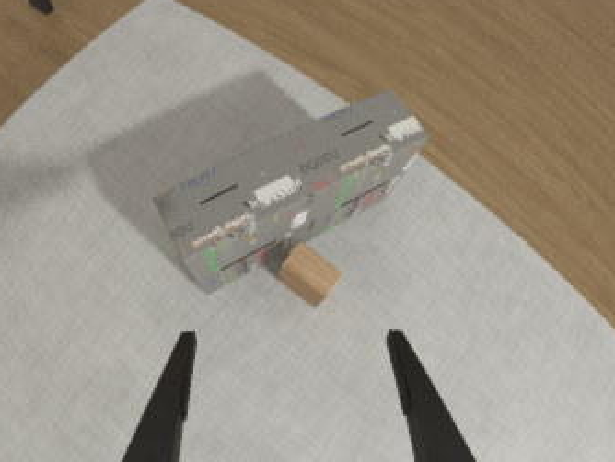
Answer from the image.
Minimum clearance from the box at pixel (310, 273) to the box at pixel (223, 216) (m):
0.01
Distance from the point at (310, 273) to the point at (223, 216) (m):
0.09
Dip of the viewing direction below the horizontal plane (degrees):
71
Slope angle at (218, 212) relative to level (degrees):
0
